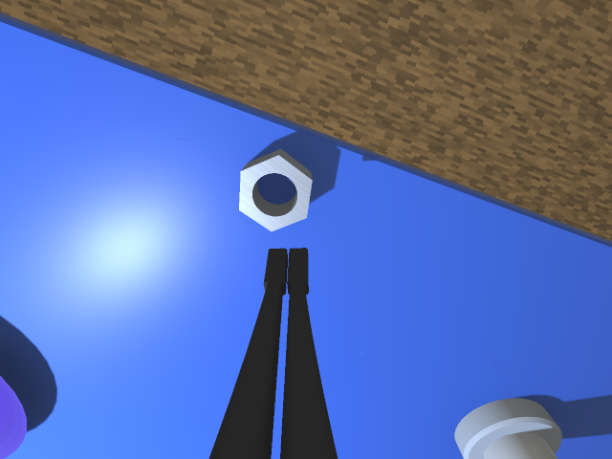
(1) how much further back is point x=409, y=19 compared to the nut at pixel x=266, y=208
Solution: Close to 26.3 in.
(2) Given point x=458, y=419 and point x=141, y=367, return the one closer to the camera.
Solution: Point x=141, y=367 is in front.
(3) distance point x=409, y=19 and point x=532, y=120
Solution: They're about 20.8 in apart.
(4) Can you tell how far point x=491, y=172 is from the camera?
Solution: About 40.7 in from the camera.
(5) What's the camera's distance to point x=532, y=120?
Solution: I'd estimate 37.9 in.
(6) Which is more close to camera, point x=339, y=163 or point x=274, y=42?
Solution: Point x=339, y=163.
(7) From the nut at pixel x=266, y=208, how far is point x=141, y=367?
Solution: Close to 7.2 in.
